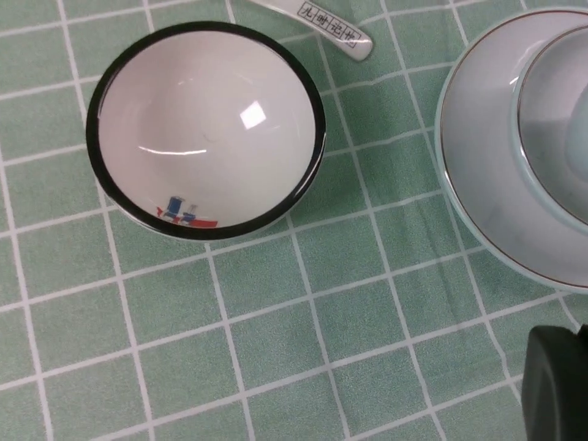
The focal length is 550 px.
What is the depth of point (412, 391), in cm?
30.7
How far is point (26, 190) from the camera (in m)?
0.303
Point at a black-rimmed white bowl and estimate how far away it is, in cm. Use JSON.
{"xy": [205, 122], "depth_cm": 29.9}
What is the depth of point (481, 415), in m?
0.309
